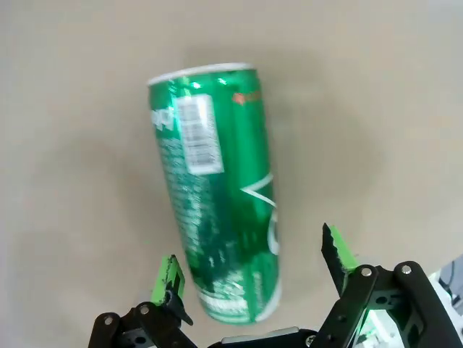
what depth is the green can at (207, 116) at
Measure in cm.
10.0

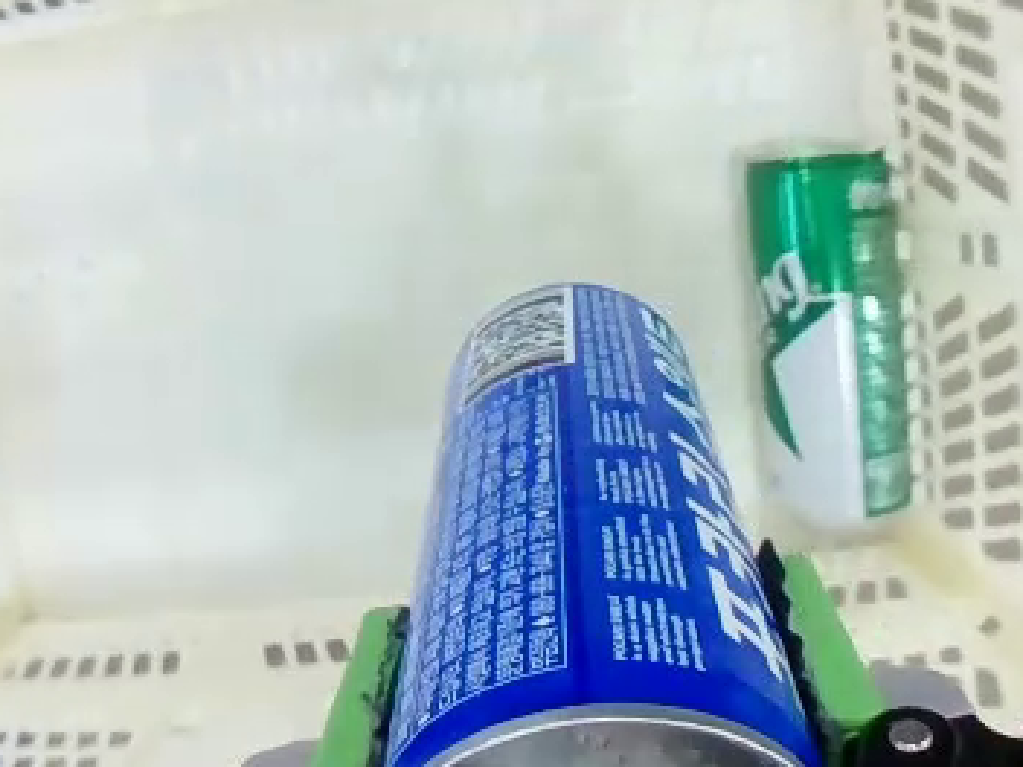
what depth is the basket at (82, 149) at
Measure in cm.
38.4

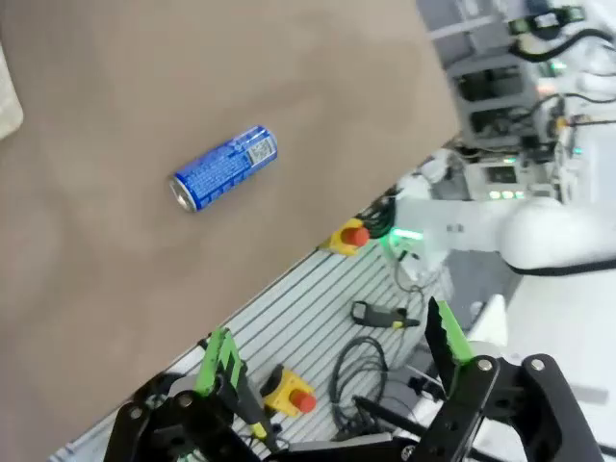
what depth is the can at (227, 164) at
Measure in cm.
38.5

